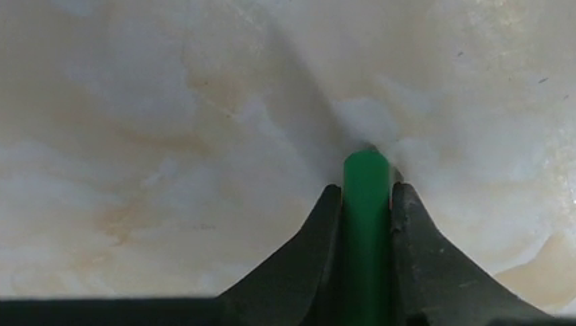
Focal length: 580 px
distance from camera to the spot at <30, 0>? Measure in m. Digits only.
0.124

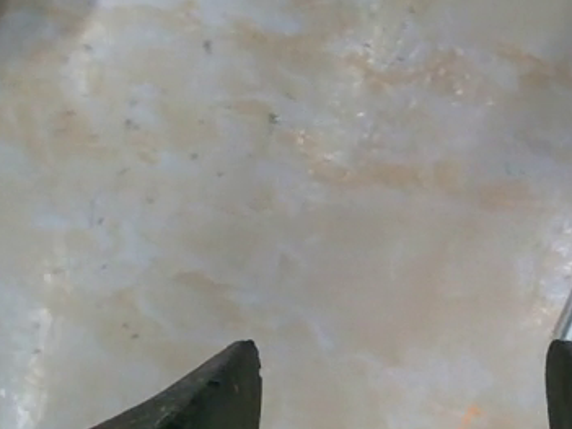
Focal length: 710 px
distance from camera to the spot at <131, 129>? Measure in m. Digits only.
0.253

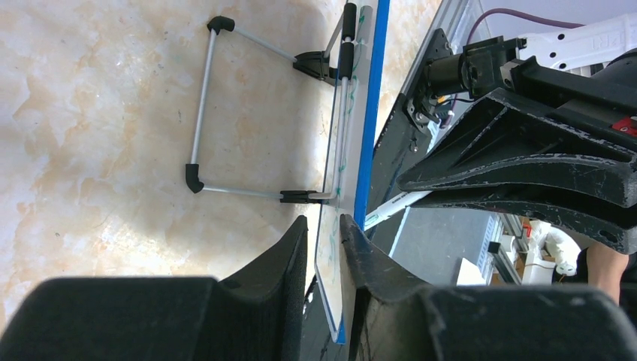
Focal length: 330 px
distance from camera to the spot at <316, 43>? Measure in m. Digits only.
0.378

